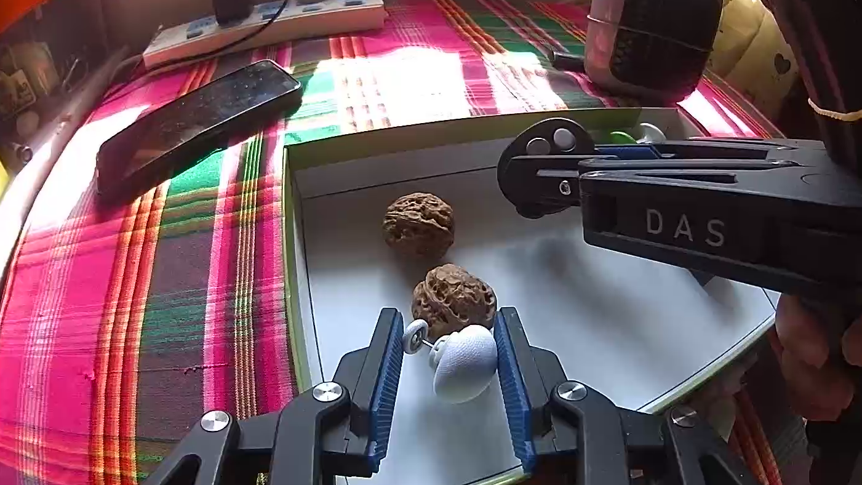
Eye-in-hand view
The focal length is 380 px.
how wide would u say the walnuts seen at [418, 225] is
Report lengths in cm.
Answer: about 3.0 centimetres
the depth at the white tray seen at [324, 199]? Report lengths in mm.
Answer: about 179 millimetres
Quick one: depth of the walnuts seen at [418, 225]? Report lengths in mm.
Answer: about 146 millimetres
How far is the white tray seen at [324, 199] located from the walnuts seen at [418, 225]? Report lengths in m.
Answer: about 0.060 metres
